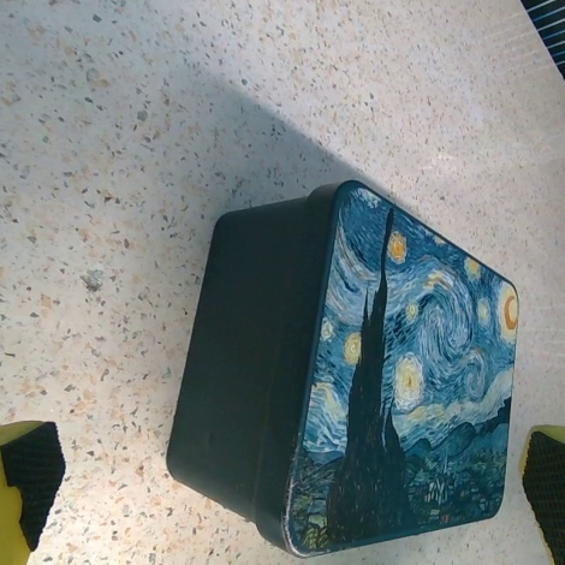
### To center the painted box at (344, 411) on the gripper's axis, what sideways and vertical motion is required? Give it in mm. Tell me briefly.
Shift 20 mm to the right and 43 mm down.

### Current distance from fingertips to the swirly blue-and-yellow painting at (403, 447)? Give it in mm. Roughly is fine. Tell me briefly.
110 mm away.

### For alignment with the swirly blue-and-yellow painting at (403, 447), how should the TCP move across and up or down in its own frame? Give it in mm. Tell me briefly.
Move 46 mm to the right and 73 mm down.

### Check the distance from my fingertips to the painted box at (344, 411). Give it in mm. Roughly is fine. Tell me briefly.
Close to 74 mm.

